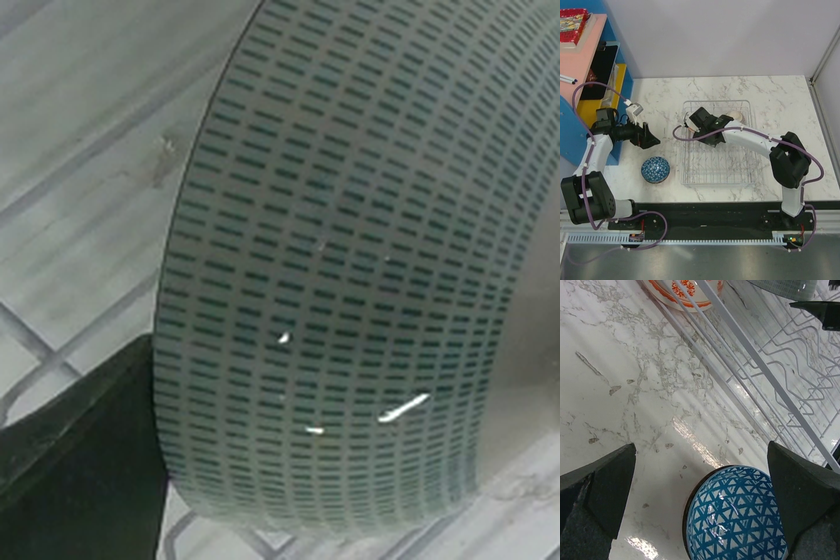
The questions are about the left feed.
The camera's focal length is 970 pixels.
How far does point (529, 261) sit from the teal-dashed bowl at (389, 278)? A rough figure will do.
about 2 centimetres
What's the straight distance from point (352, 47) over to point (343, 303)? A rough figure will do.
about 3 centimetres
Along the viewing direction, how far away is the teal-dashed bowl at (389, 278)? A rough figure will do.
about 12 centimetres
Estimate depth: point (330, 63). A rough figure will do.
about 12 centimetres
the camera and point (343, 303) less than 30 centimetres apart?
yes
